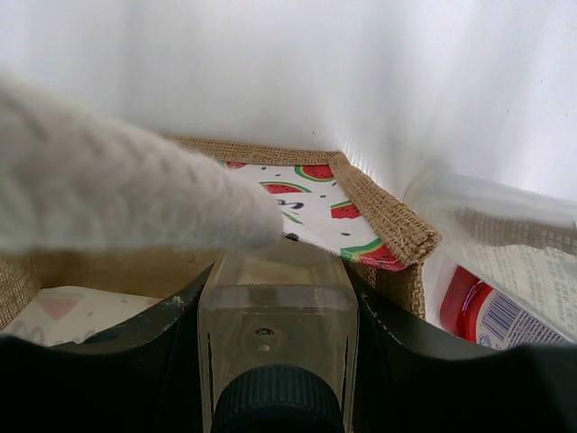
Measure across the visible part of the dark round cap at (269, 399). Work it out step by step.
True size ≈ 3.2 cm
Endpoints: (218, 399), (336, 399)
Size in the image = 336 - 218 = 118 px
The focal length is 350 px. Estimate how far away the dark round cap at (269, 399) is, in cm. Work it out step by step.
Distance from the camera = focal length * true size / size in the image = 350 * 3.2 / 118 = 9.5 cm
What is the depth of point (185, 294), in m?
0.103
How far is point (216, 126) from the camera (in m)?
0.238
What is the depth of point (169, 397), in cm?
7.2
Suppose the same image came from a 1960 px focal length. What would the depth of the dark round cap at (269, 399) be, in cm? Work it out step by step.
Distance from the camera = focal length * true size / size in the image = 1960 * 3.2 / 118 = 53.2 cm
